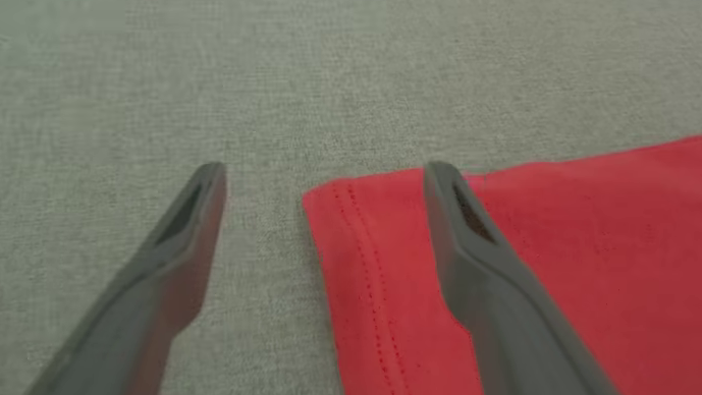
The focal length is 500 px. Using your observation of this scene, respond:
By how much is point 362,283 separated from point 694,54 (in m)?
0.211

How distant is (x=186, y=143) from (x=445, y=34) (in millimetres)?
126

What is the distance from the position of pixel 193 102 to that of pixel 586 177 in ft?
0.479

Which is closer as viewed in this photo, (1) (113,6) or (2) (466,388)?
(2) (466,388)

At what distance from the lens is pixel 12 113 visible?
0.550 ft

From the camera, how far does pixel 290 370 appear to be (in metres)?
0.143

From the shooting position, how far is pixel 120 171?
0.531ft

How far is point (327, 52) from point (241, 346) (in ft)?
0.397

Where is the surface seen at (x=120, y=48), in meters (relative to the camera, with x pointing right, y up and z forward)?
(-0.094, 0.060, 0.191)

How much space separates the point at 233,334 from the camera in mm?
144

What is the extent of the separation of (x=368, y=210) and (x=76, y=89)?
0.387 feet

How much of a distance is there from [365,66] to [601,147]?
0.319 ft

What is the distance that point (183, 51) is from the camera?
0.195m

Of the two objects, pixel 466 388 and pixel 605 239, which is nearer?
pixel 466 388

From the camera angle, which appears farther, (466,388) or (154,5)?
(154,5)

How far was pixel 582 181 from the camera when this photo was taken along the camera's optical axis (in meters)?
0.183

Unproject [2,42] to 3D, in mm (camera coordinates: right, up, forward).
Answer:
(-143, 62, 186)

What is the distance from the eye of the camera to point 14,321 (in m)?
0.136

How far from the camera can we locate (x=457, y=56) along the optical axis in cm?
21.4

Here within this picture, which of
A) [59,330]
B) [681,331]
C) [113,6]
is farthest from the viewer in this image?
[113,6]

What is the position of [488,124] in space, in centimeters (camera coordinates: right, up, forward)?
(5.3, 2.8, 19.5)

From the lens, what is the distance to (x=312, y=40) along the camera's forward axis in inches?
8.20

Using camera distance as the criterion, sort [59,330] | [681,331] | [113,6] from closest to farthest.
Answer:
[59,330]
[681,331]
[113,6]
